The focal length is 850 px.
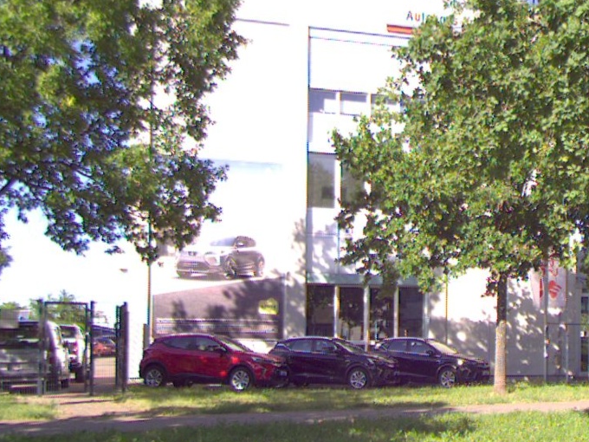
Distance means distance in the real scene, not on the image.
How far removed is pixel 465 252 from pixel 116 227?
7825 millimetres

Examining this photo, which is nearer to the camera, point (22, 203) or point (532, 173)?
point (532, 173)

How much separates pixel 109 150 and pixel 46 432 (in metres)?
5.85

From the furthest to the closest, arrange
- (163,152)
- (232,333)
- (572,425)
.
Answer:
1. (232,333)
2. (163,152)
3. (572,425)

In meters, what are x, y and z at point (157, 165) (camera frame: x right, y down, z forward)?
(-2.30, -0.88, 15.50)

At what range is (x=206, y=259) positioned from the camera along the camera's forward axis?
1137 inches

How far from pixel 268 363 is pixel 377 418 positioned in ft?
36.1

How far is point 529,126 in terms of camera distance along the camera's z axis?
999 cm

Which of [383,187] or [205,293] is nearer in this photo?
[383,187]

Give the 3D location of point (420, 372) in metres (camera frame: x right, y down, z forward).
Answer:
(3.94, 4.54, 26.32)

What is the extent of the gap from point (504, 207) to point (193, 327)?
12209mm

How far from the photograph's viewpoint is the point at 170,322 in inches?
1122

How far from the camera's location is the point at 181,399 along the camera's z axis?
17.6 metres

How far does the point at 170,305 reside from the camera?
1124 inches

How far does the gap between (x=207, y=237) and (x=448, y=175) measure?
1888 cm

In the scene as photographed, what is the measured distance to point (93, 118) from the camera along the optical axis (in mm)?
17718

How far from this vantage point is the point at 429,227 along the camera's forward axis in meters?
20.9

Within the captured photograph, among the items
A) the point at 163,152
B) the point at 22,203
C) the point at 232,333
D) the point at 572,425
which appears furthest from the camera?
the point at 232,333

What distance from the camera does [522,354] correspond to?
3001cm

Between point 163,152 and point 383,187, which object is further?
point 383,187

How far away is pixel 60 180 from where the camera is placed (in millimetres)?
18746

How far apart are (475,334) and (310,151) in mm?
8835

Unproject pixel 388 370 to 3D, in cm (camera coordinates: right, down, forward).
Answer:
(283, 433, 2547)
